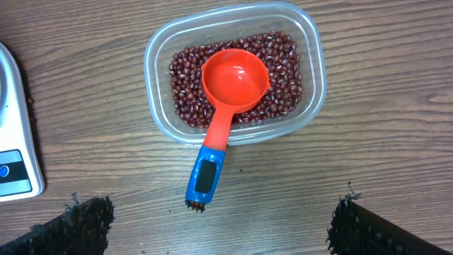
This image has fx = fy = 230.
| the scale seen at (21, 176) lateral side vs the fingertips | left |
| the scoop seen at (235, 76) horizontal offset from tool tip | right: 1 centimetre |
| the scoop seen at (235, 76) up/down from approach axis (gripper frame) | up: 2 centimetres |
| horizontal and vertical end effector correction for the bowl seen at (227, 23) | right: 0 centimetres, up: 7 centimetres |
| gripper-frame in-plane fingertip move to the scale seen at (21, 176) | left: 25 centimetres, down: 10 centimetres |
